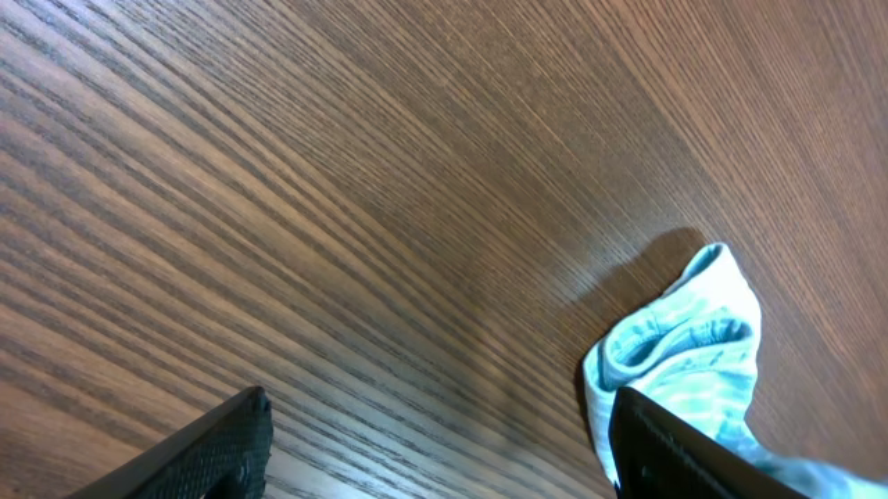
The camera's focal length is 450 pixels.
<question>The garment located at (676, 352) closer than 30 cm to the fingertips? Format: JSON</question>
<answer>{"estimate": true}</answer>
